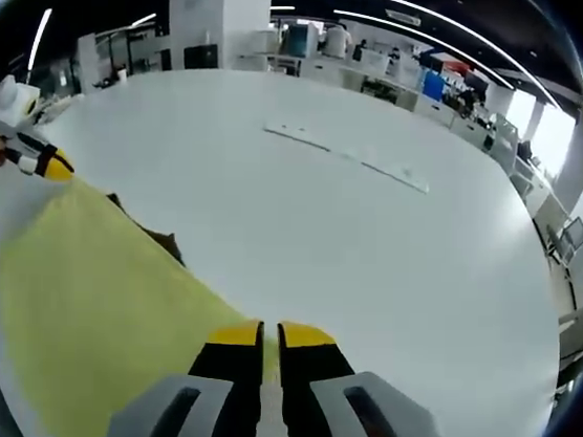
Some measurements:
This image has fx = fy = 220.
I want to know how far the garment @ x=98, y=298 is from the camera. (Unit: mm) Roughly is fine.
approximately 126mm
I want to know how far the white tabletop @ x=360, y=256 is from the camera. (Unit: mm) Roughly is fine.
approximately 202mm
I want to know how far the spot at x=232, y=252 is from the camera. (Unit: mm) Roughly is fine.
approximately 188mm
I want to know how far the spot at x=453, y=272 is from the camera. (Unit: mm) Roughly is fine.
approximately 197mm
